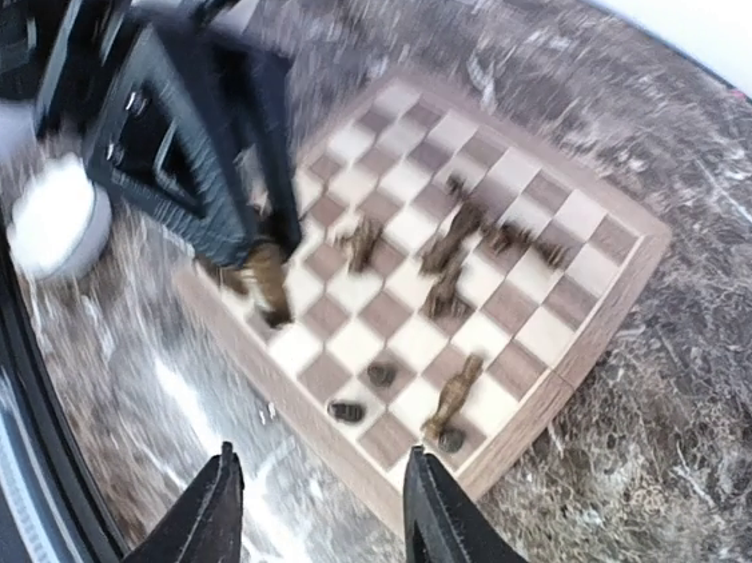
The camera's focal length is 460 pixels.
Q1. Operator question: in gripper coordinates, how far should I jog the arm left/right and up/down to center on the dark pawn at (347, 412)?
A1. 0.7 inches right, 5.3 inches down

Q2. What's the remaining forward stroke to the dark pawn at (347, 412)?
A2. Approximately 5.8 inches

